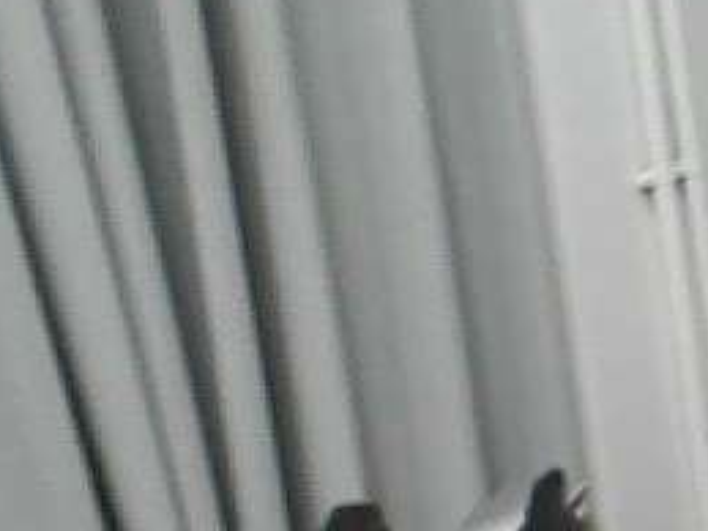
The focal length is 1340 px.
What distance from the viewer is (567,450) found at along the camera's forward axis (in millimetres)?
1040

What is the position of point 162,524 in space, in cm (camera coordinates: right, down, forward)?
(-10.9, 14.8, 79.0)

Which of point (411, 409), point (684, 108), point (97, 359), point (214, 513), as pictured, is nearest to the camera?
point (97, 359)

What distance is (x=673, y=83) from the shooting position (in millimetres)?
1138

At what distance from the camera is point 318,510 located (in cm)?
87.8

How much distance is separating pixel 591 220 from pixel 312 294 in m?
0.301

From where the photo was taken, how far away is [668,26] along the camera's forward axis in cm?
113.3

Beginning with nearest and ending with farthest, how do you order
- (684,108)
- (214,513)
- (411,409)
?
1. (214,513)
2. (411,409)
3. (684,108)

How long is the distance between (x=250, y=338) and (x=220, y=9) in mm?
207

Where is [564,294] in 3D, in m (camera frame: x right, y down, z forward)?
(0.165, 0.023, 1.046)

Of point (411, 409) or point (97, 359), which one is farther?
point (411, 409)

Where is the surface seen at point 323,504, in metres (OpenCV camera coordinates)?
(-0.019, 0.154, 0.881)

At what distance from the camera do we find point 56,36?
0.769 meters

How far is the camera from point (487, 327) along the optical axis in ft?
3.293

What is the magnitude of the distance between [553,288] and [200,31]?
0.366m

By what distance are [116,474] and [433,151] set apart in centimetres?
31.8

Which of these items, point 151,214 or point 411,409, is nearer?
point 151,214

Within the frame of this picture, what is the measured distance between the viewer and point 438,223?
94.6cm

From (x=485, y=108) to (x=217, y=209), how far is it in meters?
0.266

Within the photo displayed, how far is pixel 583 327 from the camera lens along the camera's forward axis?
1.056 m

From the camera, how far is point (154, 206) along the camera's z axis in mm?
830

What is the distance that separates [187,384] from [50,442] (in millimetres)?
88

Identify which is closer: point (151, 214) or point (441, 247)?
point (151, 214)
